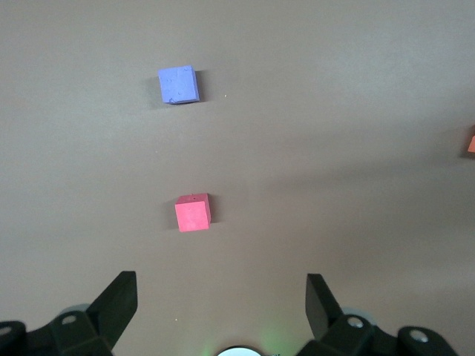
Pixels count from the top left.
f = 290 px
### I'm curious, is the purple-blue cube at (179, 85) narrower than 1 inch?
no

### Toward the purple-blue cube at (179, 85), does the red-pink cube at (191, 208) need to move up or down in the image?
up

